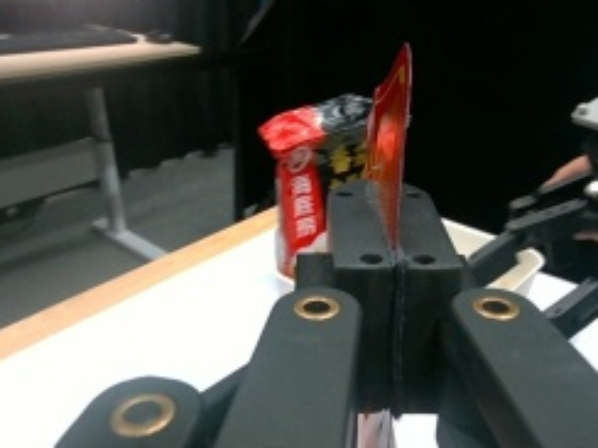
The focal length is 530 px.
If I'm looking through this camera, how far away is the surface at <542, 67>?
Approximately 1.05 m.
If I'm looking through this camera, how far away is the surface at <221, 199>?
Approximately 2.45 m.
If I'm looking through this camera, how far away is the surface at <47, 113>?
Approximately 2.21 m.
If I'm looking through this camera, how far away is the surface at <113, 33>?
Approximately 1.71 m.
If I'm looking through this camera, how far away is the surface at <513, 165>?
Approximately 1.15 m.
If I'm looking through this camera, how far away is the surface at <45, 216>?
Approximately 2.28 m.
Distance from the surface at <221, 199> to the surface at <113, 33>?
Approximately 0.91 m.
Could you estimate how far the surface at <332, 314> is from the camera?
Approximately 0.08 m.
